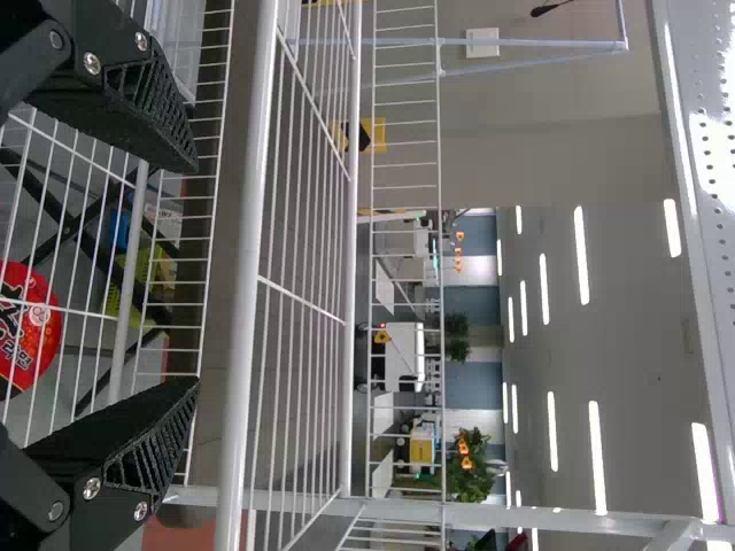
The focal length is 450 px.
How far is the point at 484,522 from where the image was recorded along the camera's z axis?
41.7 centimetres

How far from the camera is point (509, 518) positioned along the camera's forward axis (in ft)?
1.37

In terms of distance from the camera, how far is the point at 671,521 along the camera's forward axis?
403 mm

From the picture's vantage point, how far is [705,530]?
395 millimetres

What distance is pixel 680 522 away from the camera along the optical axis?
1.316 feet
